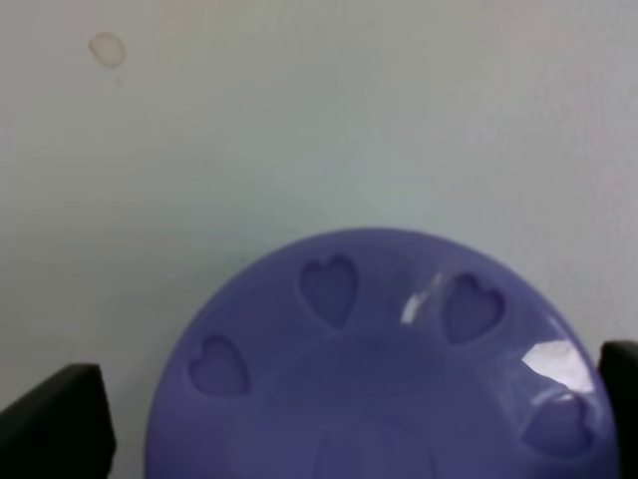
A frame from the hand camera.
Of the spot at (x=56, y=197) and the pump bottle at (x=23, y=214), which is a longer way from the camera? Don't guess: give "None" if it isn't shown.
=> None
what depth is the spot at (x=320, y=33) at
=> 14.6 centimetres
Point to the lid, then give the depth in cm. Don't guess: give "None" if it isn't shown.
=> (x=378, y=368), 9.0 centimetres
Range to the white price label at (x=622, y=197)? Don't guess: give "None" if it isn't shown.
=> None
